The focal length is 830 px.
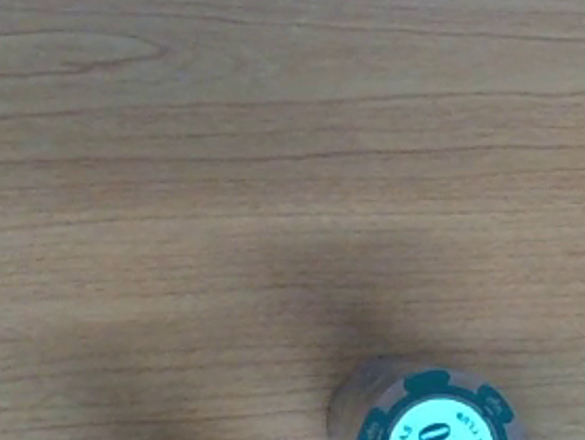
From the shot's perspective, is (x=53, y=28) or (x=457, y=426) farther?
(x=53, y=28)

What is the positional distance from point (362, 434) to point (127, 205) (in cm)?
11.1

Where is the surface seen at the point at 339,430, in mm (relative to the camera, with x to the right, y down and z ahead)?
(13, 58, 222)

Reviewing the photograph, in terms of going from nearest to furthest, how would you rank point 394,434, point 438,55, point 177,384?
1. point 394,434
2. point 177,384
3. point 438,55

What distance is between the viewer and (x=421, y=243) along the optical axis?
10.35 inches

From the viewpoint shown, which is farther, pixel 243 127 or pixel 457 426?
pixel 243 127

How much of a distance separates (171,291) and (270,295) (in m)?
0.030

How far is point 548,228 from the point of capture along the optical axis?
0.267 m

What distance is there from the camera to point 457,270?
0.861 ft

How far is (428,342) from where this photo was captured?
10.15 inches

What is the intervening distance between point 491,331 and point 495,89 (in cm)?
8.0

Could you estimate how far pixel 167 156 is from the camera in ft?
0.858

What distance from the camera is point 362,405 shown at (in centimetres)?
19.9

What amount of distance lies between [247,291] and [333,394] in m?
0.042

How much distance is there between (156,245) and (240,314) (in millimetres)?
33

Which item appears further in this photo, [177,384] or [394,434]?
[177,384]

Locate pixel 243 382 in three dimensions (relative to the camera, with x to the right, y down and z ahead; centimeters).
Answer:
(-1.5, 5.0, 25.1)

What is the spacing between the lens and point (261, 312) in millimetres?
256

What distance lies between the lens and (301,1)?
27.3 centimetres

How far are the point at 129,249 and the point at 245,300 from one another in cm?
3.8

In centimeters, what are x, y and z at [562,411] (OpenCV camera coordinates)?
(8.8, 6.2, 25.7)

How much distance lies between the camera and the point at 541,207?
26.8cm

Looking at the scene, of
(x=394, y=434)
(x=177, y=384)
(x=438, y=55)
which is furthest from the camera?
(x=438, y=55)
